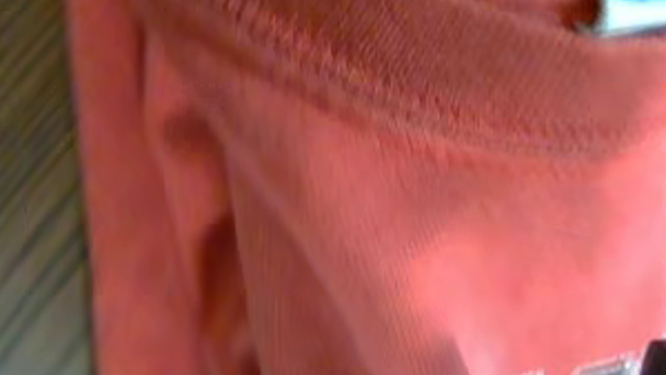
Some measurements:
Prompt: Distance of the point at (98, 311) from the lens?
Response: 4.9 in

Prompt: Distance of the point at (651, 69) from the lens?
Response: 4.5 in

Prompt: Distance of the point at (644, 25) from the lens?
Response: 4.4 in

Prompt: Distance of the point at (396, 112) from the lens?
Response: 3.8 in

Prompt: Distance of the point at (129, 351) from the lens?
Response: 5.1 in

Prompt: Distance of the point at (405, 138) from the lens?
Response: 3.8 in

